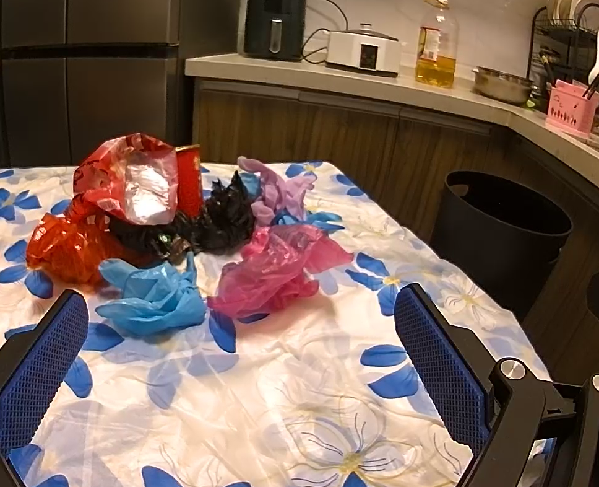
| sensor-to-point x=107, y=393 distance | 23.1 cm |
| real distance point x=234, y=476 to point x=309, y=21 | 155.4 cm |
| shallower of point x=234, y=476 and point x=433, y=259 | point x=234, y=476 |
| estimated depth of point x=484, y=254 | 46.0 cm |
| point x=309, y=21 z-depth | 135.5 cm |
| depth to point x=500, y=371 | 7.5 cm |
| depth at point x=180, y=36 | 89.6 cm |
